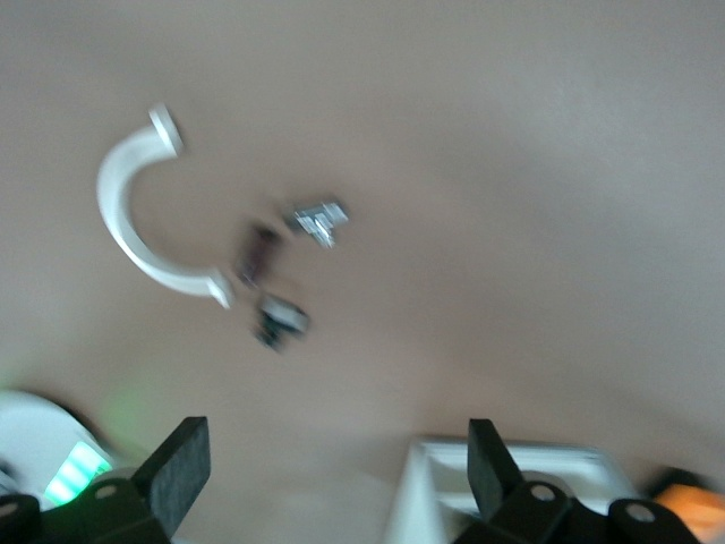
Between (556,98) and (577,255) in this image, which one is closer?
(556,98)

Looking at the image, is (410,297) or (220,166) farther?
(410,297)

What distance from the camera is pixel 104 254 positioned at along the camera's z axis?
47.8cm

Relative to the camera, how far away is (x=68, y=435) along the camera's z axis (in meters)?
0.591

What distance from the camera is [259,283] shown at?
503 mm

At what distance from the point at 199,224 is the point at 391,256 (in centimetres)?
20.8

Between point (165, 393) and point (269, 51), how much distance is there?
0.449 meters

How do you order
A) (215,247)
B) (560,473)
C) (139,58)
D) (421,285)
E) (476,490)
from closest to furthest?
(476,490) < (139,58) < (215,247) < (421,285) < (560,473)

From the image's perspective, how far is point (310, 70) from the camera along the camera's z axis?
389 mm

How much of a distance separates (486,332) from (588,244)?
15.6 centimetres

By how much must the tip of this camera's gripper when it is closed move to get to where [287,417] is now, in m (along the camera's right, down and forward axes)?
(-0.101, 0.136, 0.453)

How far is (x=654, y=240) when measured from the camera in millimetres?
486

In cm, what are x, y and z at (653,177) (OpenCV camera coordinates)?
(29.5, -10.2, 44.7)

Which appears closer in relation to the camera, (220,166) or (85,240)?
(220,166)

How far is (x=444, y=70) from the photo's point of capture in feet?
1.283

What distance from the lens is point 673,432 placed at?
0.656 m

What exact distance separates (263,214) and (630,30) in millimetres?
377

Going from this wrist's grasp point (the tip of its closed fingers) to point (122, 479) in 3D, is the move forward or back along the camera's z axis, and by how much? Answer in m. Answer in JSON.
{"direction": "back", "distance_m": 0.052}

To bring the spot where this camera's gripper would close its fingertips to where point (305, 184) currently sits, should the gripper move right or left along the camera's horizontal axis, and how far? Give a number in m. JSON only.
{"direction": "left", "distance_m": 0.051}

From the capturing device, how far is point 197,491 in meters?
0.143

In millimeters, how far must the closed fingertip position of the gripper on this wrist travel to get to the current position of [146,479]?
69

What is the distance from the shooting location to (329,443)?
64.7cm

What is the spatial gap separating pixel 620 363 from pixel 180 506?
0.602 m

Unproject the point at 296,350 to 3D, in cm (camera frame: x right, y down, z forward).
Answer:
(-8.8, 9.3, 55.6)

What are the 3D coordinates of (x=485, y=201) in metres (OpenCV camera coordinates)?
(0.124, -0.079, 0.457)

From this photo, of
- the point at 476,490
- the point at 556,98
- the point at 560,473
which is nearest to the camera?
the point at 476,490

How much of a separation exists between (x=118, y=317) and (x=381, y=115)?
386mm
